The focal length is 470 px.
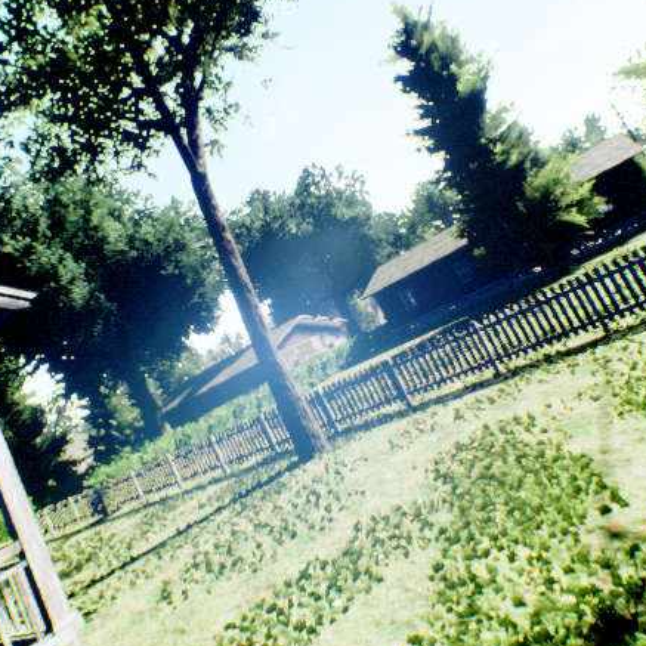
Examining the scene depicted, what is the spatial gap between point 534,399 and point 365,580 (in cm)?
473

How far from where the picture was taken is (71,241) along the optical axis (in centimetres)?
3435

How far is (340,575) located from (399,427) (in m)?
5.69

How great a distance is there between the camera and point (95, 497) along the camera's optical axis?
21.2 metres

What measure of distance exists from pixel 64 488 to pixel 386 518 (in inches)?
1958

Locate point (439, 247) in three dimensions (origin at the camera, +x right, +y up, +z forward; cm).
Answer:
(932, 615, 3782)

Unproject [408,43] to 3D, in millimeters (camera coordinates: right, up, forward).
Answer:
(5816, 19064, 30994)

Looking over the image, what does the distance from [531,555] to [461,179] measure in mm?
29653

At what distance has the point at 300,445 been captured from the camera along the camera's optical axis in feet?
41.1

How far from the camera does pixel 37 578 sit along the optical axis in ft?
16.2

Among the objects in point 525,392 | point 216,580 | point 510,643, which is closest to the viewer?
point 510,643

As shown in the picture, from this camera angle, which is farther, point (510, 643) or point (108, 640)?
point (108, 640)

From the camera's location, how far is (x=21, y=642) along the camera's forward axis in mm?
5416

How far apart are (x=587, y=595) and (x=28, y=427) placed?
61.0 metres

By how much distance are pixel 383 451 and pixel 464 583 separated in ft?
18.0

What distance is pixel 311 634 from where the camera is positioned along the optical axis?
4.88 metres

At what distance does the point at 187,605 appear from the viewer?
7.11m

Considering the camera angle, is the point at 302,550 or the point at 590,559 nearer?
the point at 590,559

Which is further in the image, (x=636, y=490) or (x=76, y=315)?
(x=76, y=315)

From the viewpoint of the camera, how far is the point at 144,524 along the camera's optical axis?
48.5 ft

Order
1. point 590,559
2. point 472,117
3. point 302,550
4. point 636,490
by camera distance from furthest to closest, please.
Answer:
1. point 472,117
2. point 302,550
3. point 636,490
4. point 590,559

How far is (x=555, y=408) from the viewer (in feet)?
25.0

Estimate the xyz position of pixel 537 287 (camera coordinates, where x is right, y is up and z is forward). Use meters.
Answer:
(12.19, 2.12, 27.23)
